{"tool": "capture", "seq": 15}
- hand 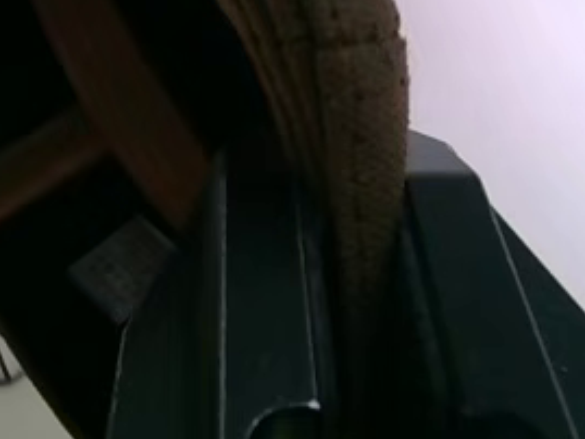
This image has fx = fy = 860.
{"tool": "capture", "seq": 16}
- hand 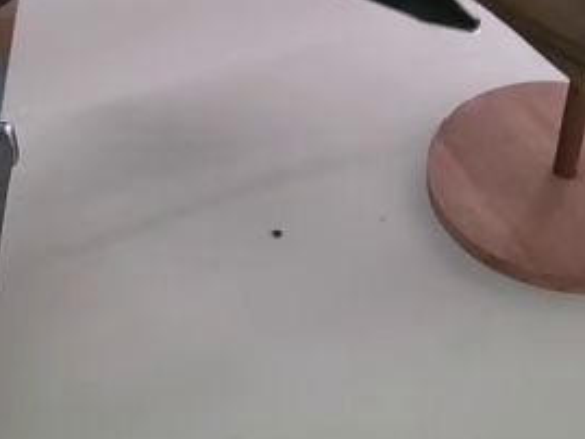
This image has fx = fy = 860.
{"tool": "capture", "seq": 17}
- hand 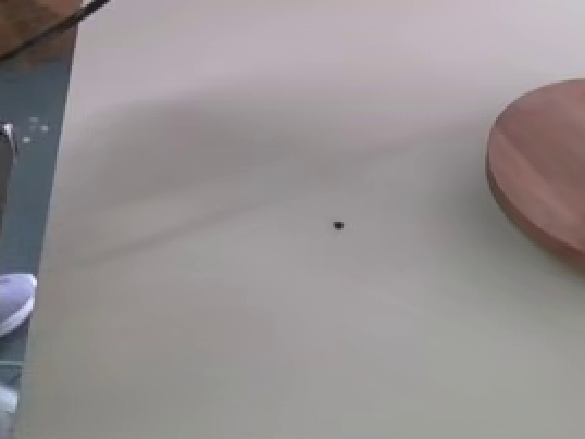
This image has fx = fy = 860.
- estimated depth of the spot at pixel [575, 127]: 19.0 in
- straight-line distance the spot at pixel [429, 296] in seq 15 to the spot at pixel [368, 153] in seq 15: 0.5 in
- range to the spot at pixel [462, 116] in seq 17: 20.1 in
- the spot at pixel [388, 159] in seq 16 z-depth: 19.5 in
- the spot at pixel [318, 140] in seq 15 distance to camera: 2.7 in
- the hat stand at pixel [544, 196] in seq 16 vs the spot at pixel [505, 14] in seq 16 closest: the spot at pixel [505, 14] in seq 16
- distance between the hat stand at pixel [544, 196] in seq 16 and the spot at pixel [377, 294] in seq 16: 4.1 in
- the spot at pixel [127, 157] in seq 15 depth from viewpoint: 4.9 in
